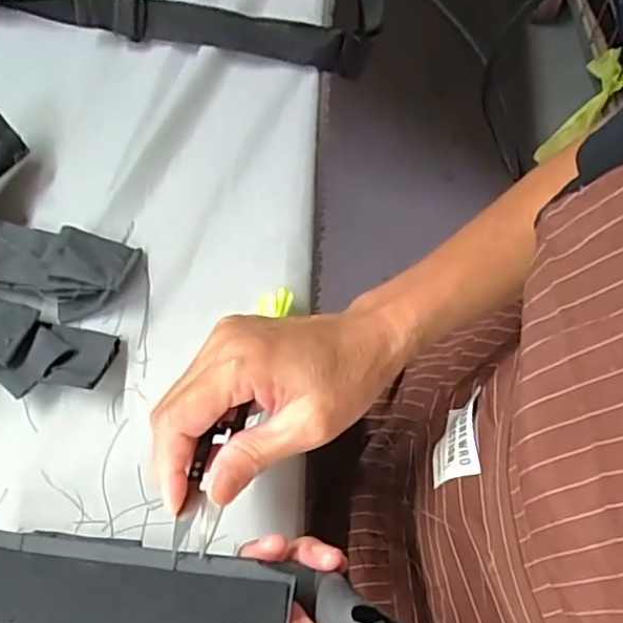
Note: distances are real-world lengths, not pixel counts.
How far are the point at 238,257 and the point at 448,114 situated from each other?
3.574 ft

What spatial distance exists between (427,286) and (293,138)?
0.198 metres

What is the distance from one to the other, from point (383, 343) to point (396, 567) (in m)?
0.165

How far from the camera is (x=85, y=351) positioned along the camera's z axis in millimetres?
374

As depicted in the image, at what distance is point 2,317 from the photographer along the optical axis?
0.375 metres

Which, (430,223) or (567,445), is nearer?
(567,445)

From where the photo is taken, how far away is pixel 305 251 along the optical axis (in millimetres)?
424

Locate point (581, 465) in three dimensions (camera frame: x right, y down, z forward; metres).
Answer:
(0.101, 0.059, 0.218)

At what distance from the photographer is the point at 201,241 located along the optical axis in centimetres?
42.3

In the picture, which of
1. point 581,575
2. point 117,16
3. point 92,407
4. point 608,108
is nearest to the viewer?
point 581,575

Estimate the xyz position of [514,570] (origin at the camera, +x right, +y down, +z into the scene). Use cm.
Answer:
(9.8, 12.6, 27.5)

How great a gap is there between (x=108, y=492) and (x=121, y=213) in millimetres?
187

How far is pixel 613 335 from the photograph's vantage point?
8.64 inches

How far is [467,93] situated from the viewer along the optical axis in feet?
4.501

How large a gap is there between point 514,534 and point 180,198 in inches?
11.87

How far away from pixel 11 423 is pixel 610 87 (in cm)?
105.9

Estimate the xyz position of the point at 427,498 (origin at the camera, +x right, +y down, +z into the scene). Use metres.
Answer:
(0.069, 0.114, 0.349)

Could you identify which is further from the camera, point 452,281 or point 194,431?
point 452,281

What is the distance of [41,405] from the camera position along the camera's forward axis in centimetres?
36.7

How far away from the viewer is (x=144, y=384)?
1.246ft

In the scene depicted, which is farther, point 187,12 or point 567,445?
point 187,12

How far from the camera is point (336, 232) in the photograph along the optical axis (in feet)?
4.643

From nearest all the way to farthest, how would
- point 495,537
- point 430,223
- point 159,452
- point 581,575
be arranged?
point 581,575 → point 159,452 → point 495,537 → point 430,223
